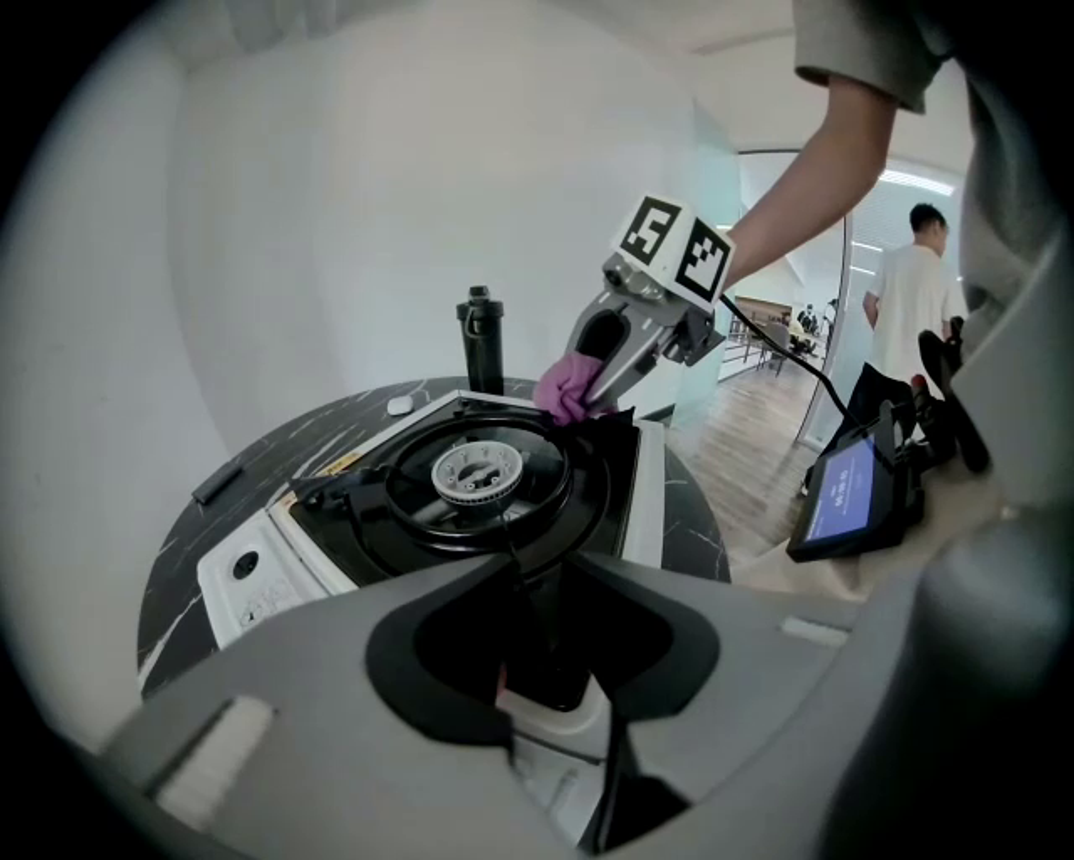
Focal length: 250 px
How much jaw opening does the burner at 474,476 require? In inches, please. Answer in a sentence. To grasp the burner at 474,476, the gripper must open about 2.7 in.
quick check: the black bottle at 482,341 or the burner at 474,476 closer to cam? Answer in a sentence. Of the two, the black bottle at 482,341 and the burner at 474,476, the one nearest the camera is the burner.
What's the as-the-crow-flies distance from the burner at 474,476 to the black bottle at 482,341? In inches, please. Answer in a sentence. The estimated distance from the black bottle at 482,341 to the burner at 474,476 is 13.2 in.
